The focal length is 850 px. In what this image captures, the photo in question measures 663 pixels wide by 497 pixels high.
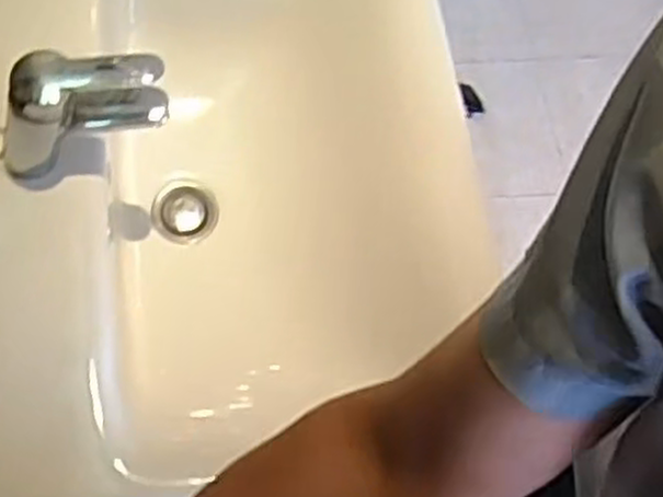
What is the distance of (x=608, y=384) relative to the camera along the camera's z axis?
303 millimetres

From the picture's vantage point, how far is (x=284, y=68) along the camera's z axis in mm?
850

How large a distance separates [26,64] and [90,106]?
0.07m

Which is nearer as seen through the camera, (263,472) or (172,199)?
(263,472)

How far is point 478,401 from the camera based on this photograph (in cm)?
34.3

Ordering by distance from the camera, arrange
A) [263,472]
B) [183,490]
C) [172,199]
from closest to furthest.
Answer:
[263,472]
[183,490]
[172,199]

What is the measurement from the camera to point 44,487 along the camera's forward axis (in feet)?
1.88

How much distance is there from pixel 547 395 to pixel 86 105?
1.377ft

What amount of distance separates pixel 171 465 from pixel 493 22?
55.05 inches

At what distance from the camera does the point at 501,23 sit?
1797 millimetres

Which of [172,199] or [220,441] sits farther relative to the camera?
[172,199]

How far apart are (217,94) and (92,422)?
0.37m

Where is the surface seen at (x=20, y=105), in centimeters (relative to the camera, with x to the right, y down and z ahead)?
(-21.5, -9.9, 56.0)

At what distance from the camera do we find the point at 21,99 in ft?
1.82

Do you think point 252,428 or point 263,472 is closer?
point 263,472

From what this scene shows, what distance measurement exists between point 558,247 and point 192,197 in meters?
0.54

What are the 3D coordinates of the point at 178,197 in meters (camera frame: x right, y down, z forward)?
(-0.147, -0.048, 0.804)

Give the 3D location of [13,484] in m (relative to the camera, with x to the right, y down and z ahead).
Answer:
(-0.216, 0.161, 0.564)

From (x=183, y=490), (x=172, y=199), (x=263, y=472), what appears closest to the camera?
(x=263, y=472)

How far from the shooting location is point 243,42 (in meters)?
0.82

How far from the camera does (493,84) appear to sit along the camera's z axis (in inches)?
69.31

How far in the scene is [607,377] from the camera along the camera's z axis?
30.1 centimetres

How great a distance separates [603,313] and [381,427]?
13.5 cm
